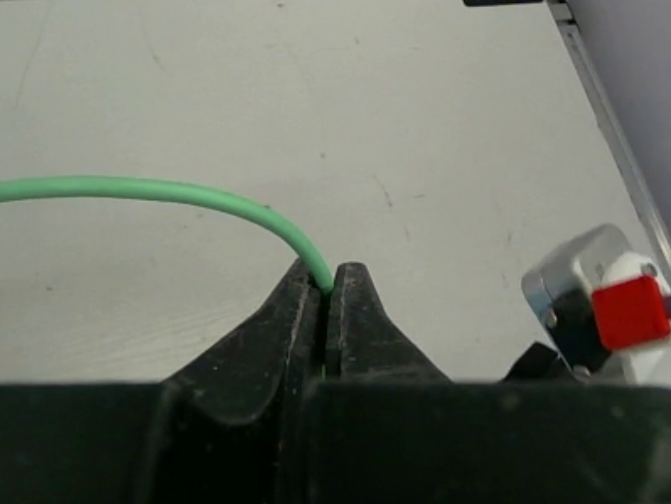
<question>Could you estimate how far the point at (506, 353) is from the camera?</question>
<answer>23.3 in.</answer>
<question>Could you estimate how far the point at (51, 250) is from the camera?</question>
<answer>19.6 in.</answer>
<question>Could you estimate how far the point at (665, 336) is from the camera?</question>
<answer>7.1 in.</answer>
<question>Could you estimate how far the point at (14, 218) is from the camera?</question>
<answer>19.5 in.</answer>
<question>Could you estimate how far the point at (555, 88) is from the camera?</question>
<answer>27.5 in.</answer>
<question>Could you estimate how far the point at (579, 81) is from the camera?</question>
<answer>28.1 in.</answer>
